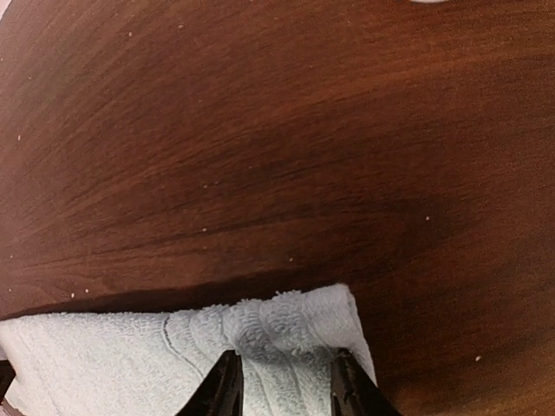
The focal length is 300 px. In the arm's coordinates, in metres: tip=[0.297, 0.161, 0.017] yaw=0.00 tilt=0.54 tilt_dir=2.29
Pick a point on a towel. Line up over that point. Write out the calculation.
Towel: pixel (81, 364)
Going straight down, the gripper lands at: (291, 357)
Error right in the picture ≈ -0.152 m
Error up in the picture ≈ -0.054 m
Picture right, in the arm's axes = (cos(yaw), sin(yaw)) = (cos(0.00), sin(0.00)) = (1.000, 0.000)
Picture up, in the arm's axes = (-sin(yaw), cos(yaw)) = (0.000, 1.000)
Move = error right * picture right + error up * picture up = -0.152 * (1.000, 0.000) + (-0.054) * (0.000, 1.000) = (-0.152, -0.054) m
Target = tip + move = (0.297, 0.161) + (-0.152, -0.054) = (0.145, 0.107) m
Distance to move = sqrt((-0.152)^2 + (-0.054)^2) = 0.161 m
Lined up before the move (within 0.02 m)? 0.161 >= 0.02, so no
